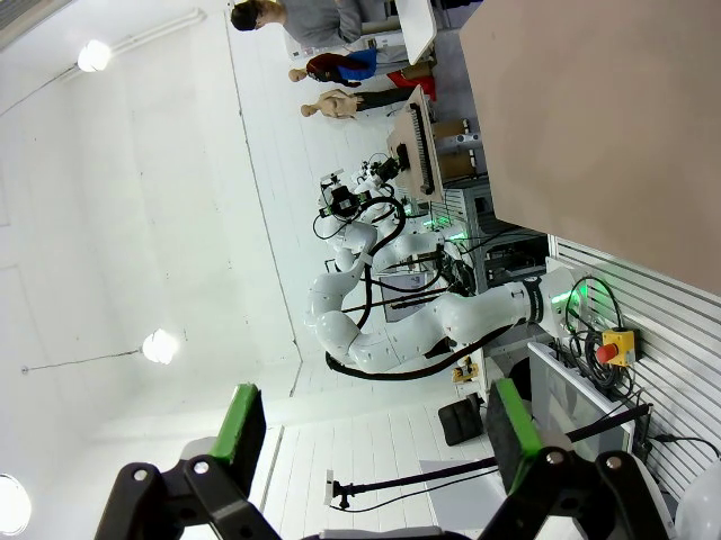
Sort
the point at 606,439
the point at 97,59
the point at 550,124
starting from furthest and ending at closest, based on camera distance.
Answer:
the point at 97,59 > the point at 606,439 > the point at 550,124

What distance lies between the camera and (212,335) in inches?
209.08

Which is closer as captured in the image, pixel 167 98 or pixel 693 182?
pixel 693 182

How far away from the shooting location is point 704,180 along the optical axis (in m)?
0.360

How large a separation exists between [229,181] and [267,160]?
1.813 ft

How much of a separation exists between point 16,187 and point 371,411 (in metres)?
5.109

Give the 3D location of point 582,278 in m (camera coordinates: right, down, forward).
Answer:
(0.569, 0.004, 0.951)

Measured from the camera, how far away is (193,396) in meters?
4.985

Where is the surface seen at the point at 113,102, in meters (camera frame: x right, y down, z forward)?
(-3.333, -2.327, 4.387)

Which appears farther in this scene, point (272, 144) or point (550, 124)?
point (272, 144)

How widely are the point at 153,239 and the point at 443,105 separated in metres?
4.130

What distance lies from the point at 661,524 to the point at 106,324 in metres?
6.289

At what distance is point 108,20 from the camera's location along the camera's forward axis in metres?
3.576

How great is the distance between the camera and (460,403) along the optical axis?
131.45 inches

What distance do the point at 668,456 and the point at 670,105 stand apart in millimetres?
707

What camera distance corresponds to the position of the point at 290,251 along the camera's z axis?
5.106 metres

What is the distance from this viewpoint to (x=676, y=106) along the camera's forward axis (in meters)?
0.372

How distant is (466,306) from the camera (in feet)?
3.303

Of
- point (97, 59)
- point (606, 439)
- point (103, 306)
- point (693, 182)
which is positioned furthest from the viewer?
point (103, 306)

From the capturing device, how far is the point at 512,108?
892mm

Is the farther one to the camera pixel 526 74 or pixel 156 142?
pixel 156 142

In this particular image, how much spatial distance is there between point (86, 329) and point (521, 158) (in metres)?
5.699

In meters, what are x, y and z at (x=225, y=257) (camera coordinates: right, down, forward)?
(-1.760, -0.255, 5.057)
